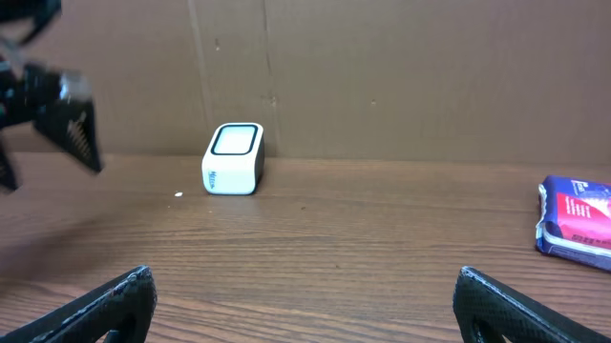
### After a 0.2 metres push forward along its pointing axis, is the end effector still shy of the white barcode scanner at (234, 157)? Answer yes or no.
yes

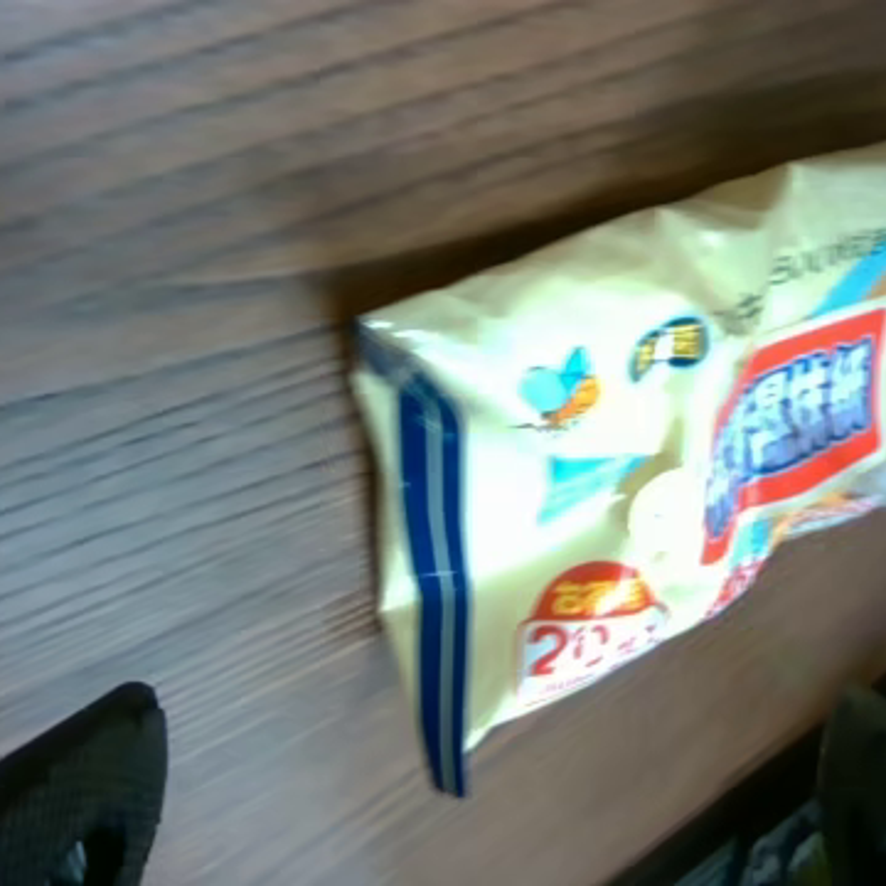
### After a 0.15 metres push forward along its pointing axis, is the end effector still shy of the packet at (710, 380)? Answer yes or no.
no

